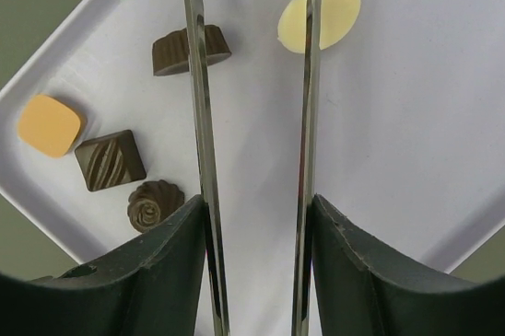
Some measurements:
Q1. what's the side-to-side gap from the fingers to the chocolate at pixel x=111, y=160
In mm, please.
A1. The TCP must translate sideways to align with the chocolate at pixel x=111, y=160, by 71 mm left.

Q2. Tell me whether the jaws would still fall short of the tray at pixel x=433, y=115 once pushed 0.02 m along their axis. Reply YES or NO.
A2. YES.

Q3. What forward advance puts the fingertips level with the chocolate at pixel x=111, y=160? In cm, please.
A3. Looking down the gripper's axis, the fingertips are behind the chocolate at pixel x=111, y=160 by 2.9 cm.

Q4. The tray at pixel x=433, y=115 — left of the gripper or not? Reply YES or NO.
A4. NO.

